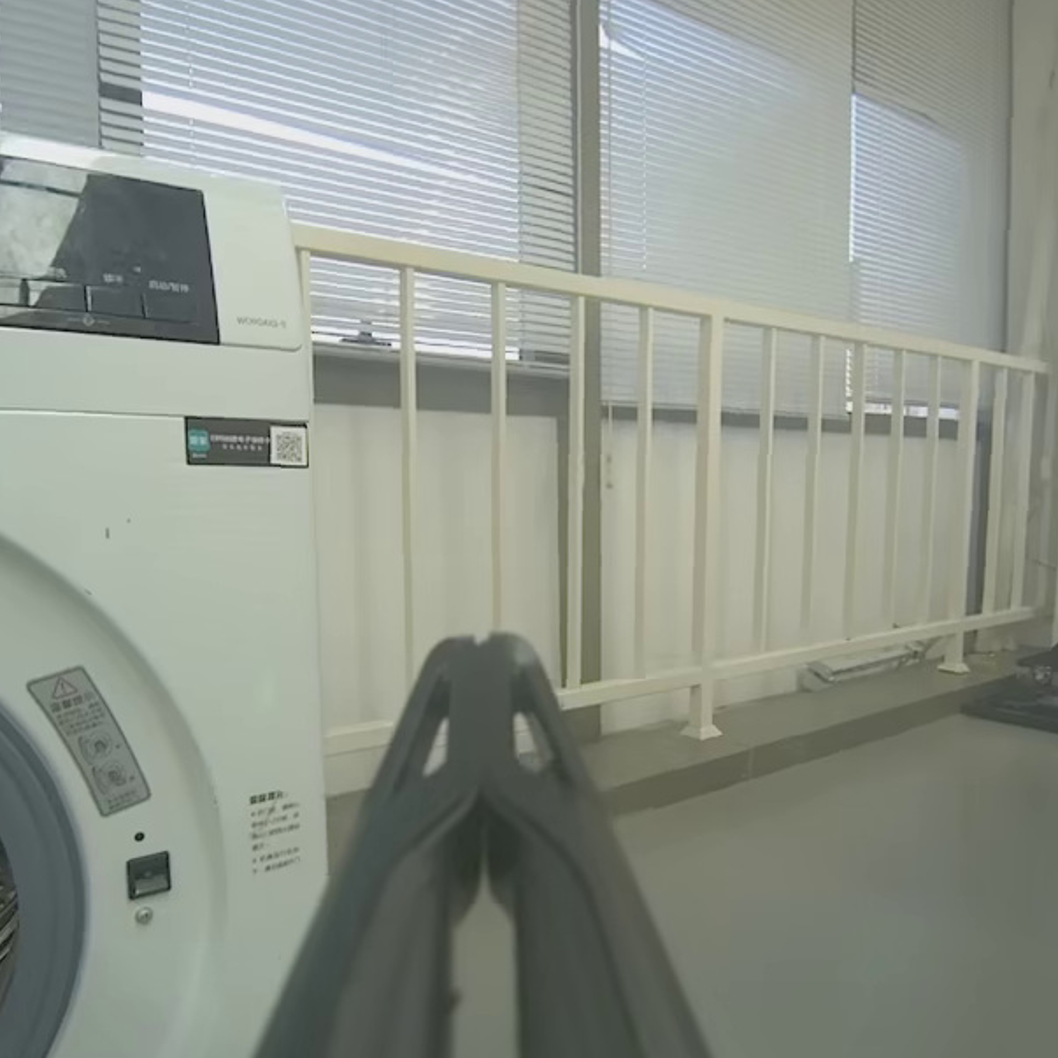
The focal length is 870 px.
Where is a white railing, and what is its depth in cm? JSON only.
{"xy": [992, 407], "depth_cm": 231.6}
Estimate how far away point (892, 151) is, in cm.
222.5
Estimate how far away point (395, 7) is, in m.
1.504
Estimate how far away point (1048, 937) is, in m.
1.169
